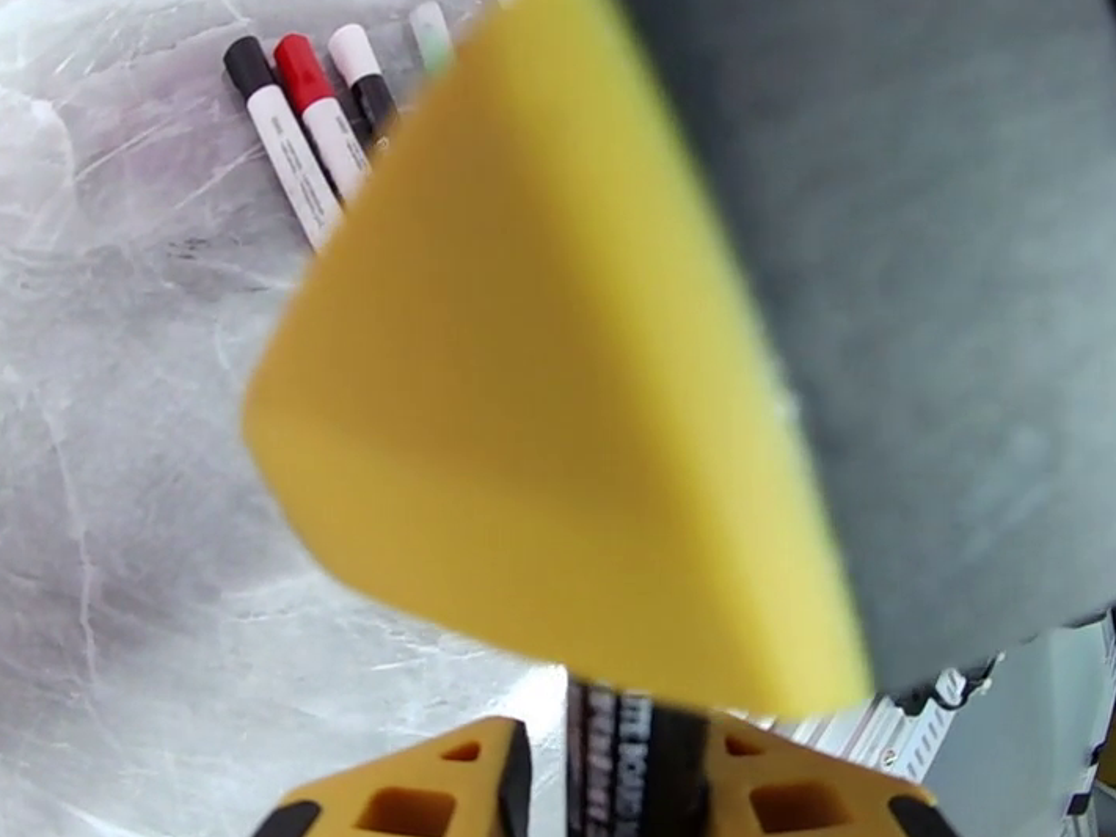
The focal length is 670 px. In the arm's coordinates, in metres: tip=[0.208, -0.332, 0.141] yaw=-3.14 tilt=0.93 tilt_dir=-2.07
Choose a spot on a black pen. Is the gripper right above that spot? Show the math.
Black pen: pixel (633, 768)
Where the gripper would land: (393, 663)
Offset right in the image ≈ -0.018 m (as if seen from straight overhead; perspective puts the point's pixel right of the landing spot)
Offset up in the image ≈ 0.004 m
Image right, in the arm's axes = (cos(yaw), sin(yaw)) = (cos(-3.14), sin(-3.14)) = (-1.000, -0.002)
Image up, in the arm's axes = (-sin(yaw), cos(yaw)) = (0.002, -1.000)
Move = offset right × image right + offset up × image up = -0.018 × (-1.000, -0.002) + 0.004 × (0.002, -1.000) = (0.018, -0.004) m
Goal = tip + move = (0.208, -0.332) + (0.018, -0.004) = (0.226, -0.336) m
Distance to move = √(0.018² + (-0.004)²) = 0.018 m
Lined up (within 0.02 m)? 0.018 < 0.02, so yes
